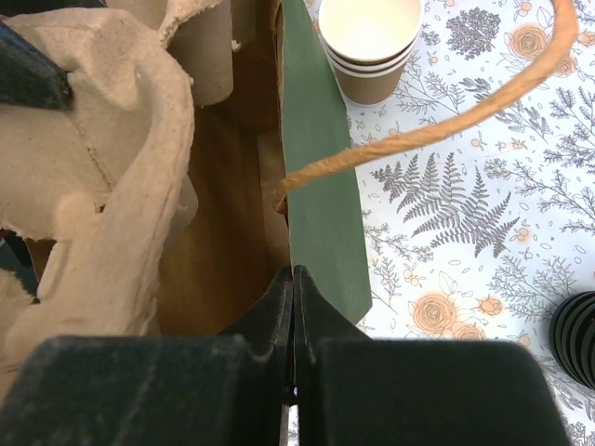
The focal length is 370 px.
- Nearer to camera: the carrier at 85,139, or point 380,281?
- The carrier at 85,139 is closer.
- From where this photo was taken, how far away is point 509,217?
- About 37.7 centimetres from the camera.
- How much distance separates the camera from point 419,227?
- Looks like 39.1 centimetres.
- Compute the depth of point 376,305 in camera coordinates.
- Estimated at 38.9 centimetres.
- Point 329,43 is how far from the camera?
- The camera is 30.9 centimetres from point 329,43.
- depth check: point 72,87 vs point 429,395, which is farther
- Point 72,87 is further.
